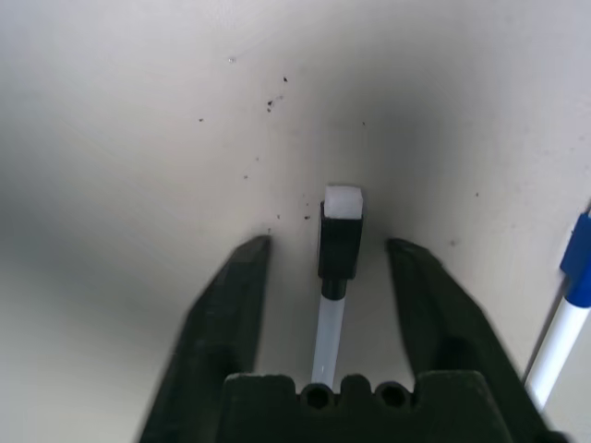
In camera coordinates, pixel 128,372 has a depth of 0.160 metres.
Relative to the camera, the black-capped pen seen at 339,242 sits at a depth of 0.116 metres.
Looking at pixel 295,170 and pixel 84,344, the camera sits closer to pixel 295,170.
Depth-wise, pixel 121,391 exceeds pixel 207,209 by 0.050 metres.
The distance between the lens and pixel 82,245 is 0.124 metres.
